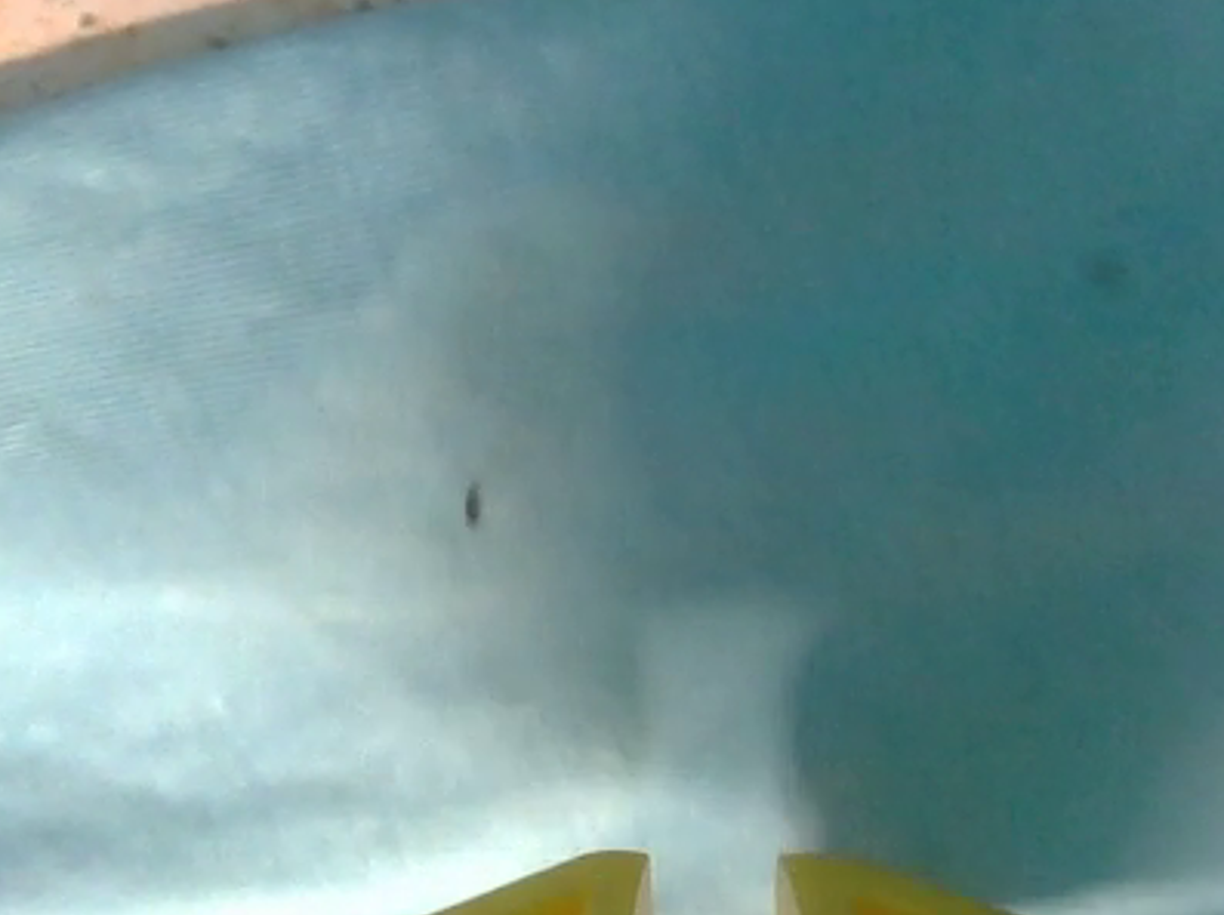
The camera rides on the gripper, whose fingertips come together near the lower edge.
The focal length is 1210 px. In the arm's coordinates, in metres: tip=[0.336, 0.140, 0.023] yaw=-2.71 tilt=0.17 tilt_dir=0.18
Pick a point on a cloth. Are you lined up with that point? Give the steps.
Cloth: at (1037, 343)
Where the gripper would land: (732, 825)
Offset right in the image ≈ 0.021 m
Offset up in the image ≈ 0.043 m
Image right, in the arm's axes = (cos(yaw), sin(yaw)) = (cos(-2.71), sin(-2.71)) = (-0.908, -0.418)
Image up, in the arm's axes = (-sin(yaw), cos(yaw)) = (0.418, -0.908)
Move = offset right × image right + offset up × image up = 0.021 × (-0.908, -0.418) + 0.043 × (0.418, -0.908) = (-0.001, -0.048) m
New position = tip + move = (0.336, 0.140) + (-0.001, -0.048) = (0.335, 0.092) m
Length of the move = √((-0.001)² + (-0.048)²) = 0.048 m
Lined up (within 0.02 m)? 0.048 ≥ 0.02, so no
